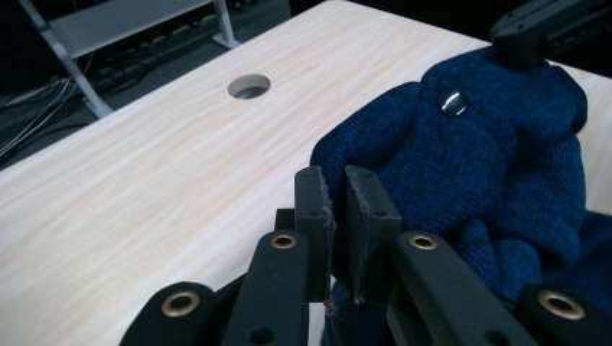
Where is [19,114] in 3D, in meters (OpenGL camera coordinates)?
(-1.375, 0.282, -1.492)

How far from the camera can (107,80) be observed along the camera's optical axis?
5.332 feet

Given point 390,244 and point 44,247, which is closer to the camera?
point 390,244

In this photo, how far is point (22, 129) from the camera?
1.424 m

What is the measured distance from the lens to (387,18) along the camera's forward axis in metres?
0.448

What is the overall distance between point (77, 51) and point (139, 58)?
1.563 feet

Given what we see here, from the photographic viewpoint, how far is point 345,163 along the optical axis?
0.101 m

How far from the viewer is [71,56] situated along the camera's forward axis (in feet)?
4.199

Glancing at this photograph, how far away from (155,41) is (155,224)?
1.958m

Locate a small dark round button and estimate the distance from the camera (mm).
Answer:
[453, 103], 112 mm

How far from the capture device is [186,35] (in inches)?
73.81

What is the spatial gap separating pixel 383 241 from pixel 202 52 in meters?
1.889

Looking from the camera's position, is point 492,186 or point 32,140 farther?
point 32,140

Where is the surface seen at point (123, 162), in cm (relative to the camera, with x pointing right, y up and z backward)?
(-17.4, 1.1, -29.6)

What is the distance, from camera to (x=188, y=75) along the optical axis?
0.387 metres

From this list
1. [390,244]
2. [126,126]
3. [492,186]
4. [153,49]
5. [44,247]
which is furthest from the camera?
[153,49]

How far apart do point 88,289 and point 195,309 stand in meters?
0.216

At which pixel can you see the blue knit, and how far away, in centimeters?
(498,166), 10.9 centimeters

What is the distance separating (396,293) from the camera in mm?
73
